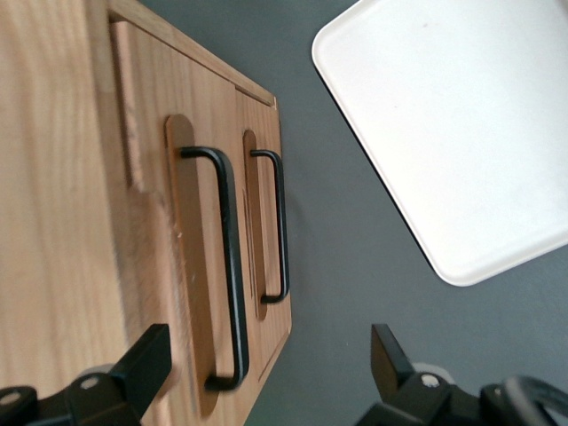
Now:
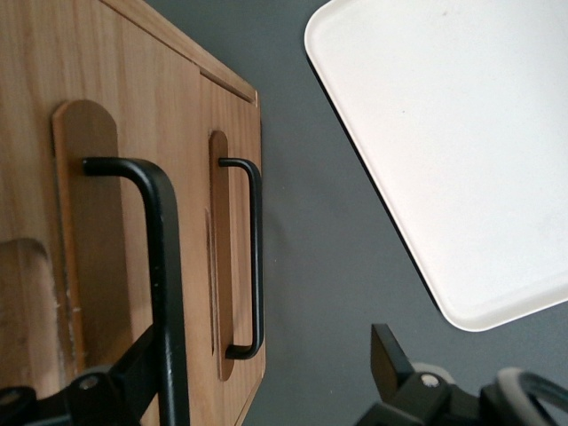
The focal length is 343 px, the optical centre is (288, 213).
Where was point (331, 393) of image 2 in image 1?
[347, 345]
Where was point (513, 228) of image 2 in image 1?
[491, 198]
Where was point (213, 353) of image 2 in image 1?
[252, 298]
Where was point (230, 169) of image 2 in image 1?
[258, 158]
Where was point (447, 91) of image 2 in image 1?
[431, 88]
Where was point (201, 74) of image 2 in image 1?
[236, 89]
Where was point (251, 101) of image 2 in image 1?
[271, 105]
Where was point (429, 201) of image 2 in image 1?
[421, 179]
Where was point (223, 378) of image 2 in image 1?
[259, 319]
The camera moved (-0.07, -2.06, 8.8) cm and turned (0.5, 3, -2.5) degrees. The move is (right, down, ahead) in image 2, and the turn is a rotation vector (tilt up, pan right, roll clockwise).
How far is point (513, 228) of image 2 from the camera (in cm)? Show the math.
Same point in image 1: (491, 198)
Lens distortion: small
With the camera's turn undone = (491, 198) rotated by (-0.5, -3, 2.5) degrees = (468, 210)
Parallax in x = 468 - 513 = -45 px
Pixels from centre = 468 - 288 = 180 px
Depth = (focal length * move right - pixels from centre * move ahead) / parallax = (343 * (-0.07) - 180 * 8.8) / (-45) = (-24.01 - 1584) / (-45) = -1608.01 / (-45) = 35.7 cm
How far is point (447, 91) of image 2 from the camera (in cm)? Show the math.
Same point in image 1: (431, 88)
Lens distortion: small
With the camera's turn undone = (431, 88) rotated by (-0.5, -3, 2.5) degrees = (415, 100)
Parallax in x = 415 - 447 = -32 px
Pixels from centre = 415 - 288 = 127 px
Depth = (focal length * move right - pixels from centre * move ahead) / parallax = (343 * (-0.07) - 127 * 8.8) / (-32) = (-24.01 - 1117.6) / (-32) = -1141.61 / (-32) = 35.7 cm
